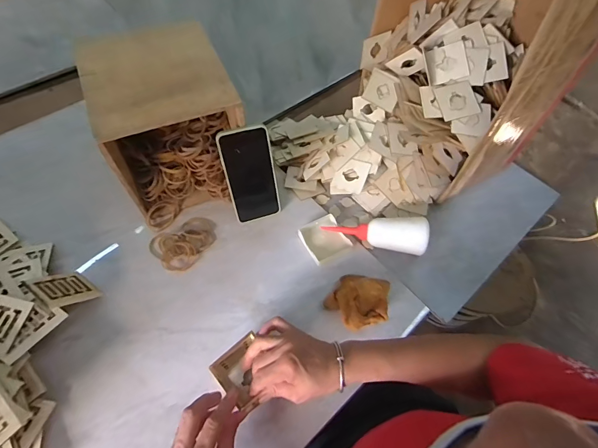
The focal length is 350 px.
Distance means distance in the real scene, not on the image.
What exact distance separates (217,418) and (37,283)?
339mm

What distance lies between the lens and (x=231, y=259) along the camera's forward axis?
1.955 feet

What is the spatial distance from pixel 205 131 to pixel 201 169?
0.07 m

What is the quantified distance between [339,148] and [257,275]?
0.915ft

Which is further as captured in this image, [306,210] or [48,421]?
[306,210]

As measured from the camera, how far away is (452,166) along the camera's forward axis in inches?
24.48

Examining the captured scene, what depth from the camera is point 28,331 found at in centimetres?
47.4

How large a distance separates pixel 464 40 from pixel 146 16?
81.7 centimetres

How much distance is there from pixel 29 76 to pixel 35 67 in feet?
0.09

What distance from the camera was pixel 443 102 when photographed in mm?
554

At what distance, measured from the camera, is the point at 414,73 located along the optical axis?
2.130 ft

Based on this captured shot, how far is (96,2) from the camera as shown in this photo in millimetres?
945

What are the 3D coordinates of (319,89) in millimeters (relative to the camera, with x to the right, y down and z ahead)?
(52, -327, 840)

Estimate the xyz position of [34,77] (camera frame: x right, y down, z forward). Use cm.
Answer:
(-61.3, -34.0, 83.4)

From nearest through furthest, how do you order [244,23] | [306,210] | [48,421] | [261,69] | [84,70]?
1. [48,421]
2. [84,70]
3. [306,210]
4. [261,69]
5. [244,23]

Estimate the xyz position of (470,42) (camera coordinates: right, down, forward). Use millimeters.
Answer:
(287, -302, 565)

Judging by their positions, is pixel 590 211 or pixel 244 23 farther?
pixel 590 211

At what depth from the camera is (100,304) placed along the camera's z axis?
551mm

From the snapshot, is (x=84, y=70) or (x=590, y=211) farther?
(x=590, y=211)

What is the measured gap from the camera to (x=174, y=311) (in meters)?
0.55

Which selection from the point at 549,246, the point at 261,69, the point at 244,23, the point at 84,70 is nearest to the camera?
the point at 84,70

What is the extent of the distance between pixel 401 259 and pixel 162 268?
0.40 m

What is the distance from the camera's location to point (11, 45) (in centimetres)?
85.2
